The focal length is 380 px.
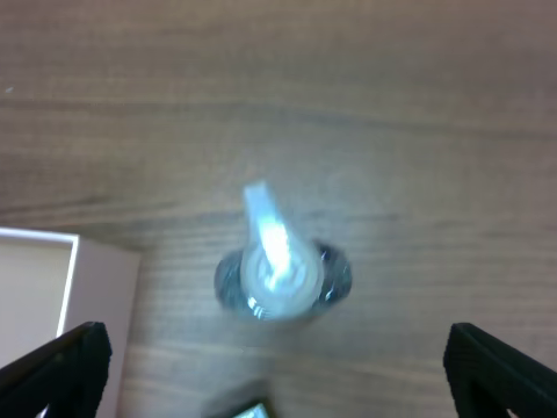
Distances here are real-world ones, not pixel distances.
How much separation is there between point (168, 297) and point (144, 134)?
0.501 ft

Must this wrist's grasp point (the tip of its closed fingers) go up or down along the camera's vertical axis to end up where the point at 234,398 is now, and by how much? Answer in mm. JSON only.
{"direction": "down", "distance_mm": 116}

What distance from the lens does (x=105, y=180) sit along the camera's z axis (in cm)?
34.0

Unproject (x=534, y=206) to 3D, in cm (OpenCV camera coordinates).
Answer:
(22.3, -0.3, 32.9)

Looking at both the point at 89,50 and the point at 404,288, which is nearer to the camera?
the point at 404,288

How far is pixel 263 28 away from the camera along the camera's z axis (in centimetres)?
37.4

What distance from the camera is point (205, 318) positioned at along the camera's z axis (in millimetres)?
312

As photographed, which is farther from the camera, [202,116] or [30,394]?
[202,116]

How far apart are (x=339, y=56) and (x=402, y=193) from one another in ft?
0.481

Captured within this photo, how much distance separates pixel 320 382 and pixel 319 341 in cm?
3.1

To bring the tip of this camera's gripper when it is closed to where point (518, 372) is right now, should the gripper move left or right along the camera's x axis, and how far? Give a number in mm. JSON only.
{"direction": "right", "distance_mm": 45}

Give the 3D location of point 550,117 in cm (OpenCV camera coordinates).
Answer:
(25.0, -8.4, 34.7)

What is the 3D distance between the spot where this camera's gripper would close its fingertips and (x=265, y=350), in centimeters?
22.6

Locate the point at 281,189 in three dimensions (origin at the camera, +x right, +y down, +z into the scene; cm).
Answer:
(0.2, -1.7, 33.5)

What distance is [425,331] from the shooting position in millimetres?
307

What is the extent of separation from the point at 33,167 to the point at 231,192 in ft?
0.618

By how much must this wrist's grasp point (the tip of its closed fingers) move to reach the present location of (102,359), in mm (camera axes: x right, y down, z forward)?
(-42, 3, -2)

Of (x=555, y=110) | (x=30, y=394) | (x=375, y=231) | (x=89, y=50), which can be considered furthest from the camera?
(x=89, y=50)

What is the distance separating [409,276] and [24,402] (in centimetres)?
29.6

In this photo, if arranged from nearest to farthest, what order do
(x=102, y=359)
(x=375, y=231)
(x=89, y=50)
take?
(x=102, y=359) → (x=375, y=231) → (x=89, y=50)

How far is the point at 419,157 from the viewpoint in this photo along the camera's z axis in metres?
0.341

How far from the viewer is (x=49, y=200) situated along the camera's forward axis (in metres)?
0.337

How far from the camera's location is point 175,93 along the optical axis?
0.359m

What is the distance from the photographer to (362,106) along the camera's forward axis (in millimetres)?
353

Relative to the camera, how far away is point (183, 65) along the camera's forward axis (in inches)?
14.39

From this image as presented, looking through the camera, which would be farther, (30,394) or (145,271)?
(145,271)

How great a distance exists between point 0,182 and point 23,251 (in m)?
0.072
